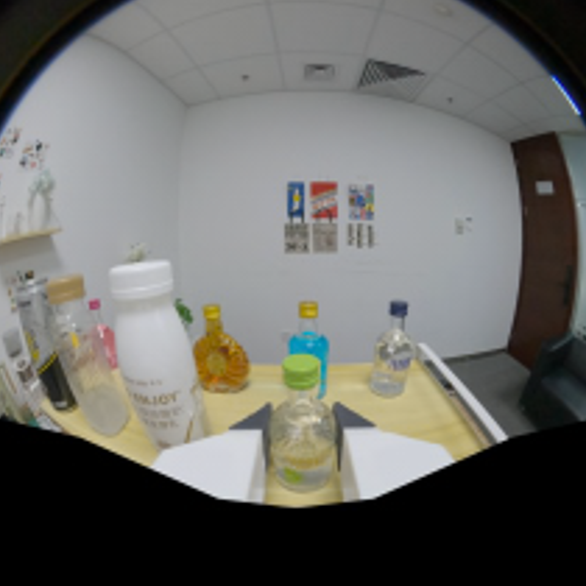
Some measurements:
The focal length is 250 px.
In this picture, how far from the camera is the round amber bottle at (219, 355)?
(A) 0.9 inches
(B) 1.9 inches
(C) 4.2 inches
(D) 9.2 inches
D
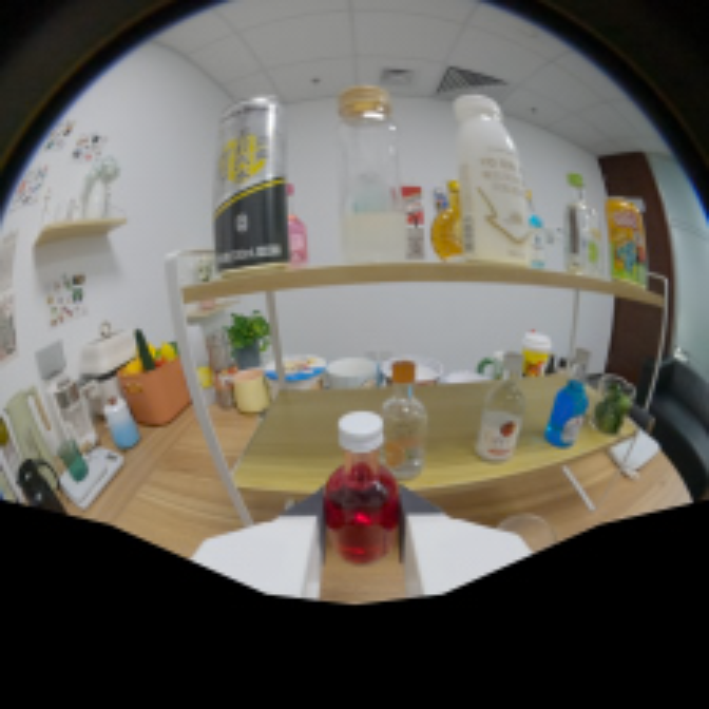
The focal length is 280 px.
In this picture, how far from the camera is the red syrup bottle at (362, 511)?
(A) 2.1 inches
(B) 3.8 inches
B
